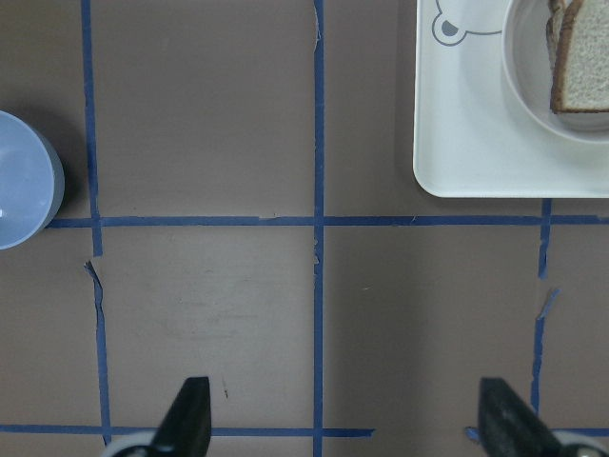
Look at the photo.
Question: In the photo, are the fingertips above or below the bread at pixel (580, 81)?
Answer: Below.

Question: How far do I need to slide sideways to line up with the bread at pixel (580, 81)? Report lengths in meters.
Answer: 0.247 meters right.

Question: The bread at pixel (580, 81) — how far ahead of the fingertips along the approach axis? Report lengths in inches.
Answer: Roughly 11.1 inches.

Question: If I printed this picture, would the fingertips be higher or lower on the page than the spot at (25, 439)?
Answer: Higher.

